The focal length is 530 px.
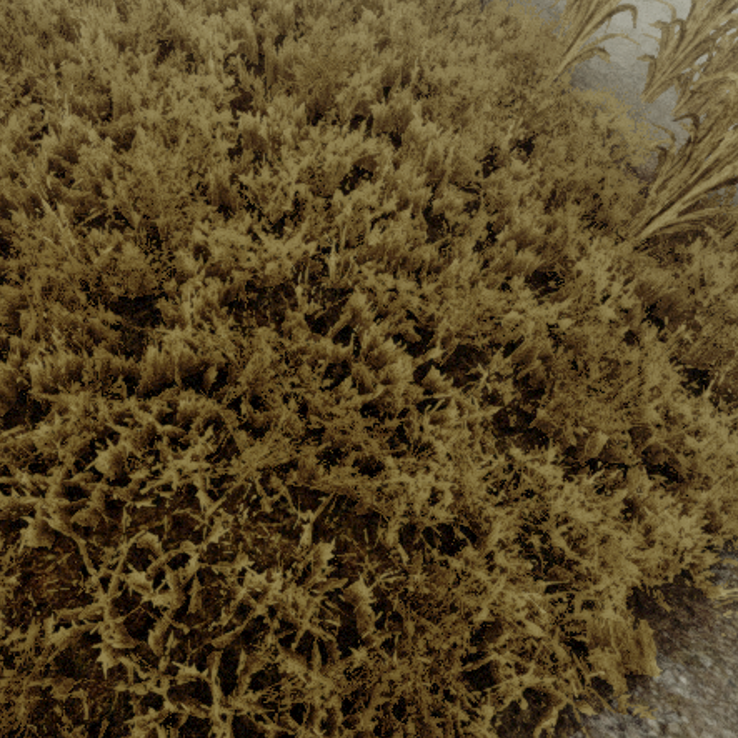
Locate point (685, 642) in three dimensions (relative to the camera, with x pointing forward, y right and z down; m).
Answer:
(3.27, 1.77, 1.51)

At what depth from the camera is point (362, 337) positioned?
3.77 meters

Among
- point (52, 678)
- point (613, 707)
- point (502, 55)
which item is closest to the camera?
point (52, 678)

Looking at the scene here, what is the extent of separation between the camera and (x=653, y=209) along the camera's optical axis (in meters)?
4.52

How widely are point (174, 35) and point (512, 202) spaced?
3330 millimetres

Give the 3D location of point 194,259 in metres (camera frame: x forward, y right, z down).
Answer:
(3.45, -1.17, -0.75)

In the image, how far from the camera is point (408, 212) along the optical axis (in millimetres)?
4034

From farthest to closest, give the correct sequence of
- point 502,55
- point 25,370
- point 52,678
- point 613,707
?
point 502,55, point 613,707, point 25,370, point 52,678

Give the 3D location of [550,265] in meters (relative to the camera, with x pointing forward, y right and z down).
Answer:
(4.52, 1.53, -0.90)

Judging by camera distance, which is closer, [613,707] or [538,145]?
[613,707]

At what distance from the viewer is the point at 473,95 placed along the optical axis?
15.0 feet

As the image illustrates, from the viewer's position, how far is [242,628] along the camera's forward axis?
2862 millimetres

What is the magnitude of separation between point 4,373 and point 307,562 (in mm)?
1965

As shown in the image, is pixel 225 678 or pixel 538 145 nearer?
pixel 225 678

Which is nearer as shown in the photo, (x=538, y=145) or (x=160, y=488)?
(x=160, y=488)

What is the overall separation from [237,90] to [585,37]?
3686mm

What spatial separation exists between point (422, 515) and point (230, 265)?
2.04m

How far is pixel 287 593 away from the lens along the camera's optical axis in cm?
266

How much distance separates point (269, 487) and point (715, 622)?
8.79 ft

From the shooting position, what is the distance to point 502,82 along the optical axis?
4431 millimetres

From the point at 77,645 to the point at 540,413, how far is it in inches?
119

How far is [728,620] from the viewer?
331 centimetres

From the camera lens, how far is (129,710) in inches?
107
